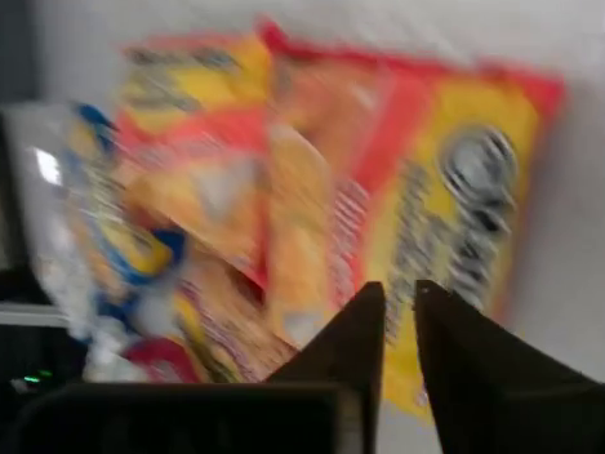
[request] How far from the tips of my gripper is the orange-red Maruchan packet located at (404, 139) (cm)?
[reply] Around 5.5 cm to the orange-red Maruchan packet located at (404, 139).
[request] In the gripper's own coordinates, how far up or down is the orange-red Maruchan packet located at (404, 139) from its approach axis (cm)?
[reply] The TCP, moving up or down in the tool frame to center on the orange-red Maruchan packet located at (404, 139), needs to go 3.4 cm up.
